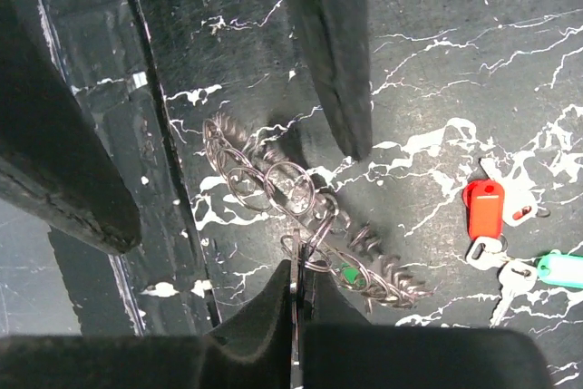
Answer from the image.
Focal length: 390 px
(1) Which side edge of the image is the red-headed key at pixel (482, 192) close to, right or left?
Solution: Right.
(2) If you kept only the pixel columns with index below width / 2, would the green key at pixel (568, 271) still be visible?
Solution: No.
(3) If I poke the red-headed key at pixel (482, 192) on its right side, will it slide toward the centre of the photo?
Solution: Yes.
